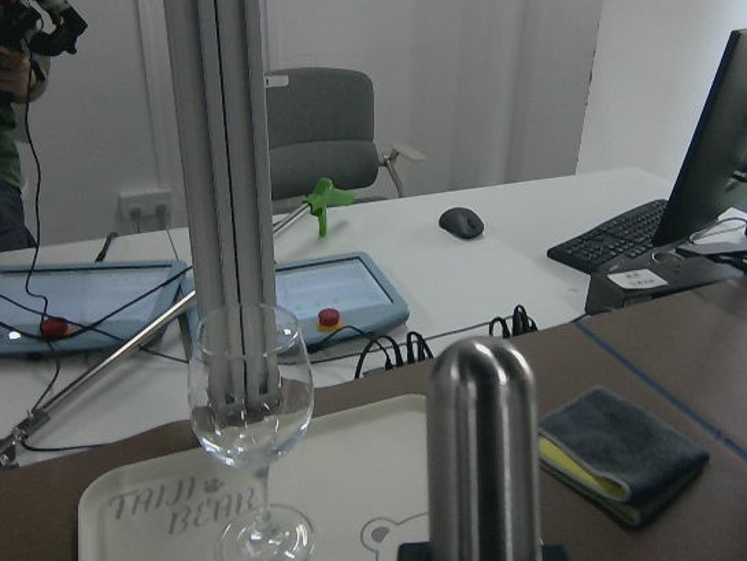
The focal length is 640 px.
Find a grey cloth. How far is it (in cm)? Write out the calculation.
Position in the image: (622, 445)
Edge pixels: (556, 411), (676, 494)
Size in the image = sqrt((676 - 556)^2 + (494 - 411)^2) = 146 px
Physical size: about 12.6 cm
Depth = focal length * physical size / size in the image = 640 * 12.6 / 146 = 55.2 cm
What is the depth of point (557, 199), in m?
1.505
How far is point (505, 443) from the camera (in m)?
0.111
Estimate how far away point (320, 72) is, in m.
2.195
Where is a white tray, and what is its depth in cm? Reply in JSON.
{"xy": [354, 475], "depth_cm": 54.7}
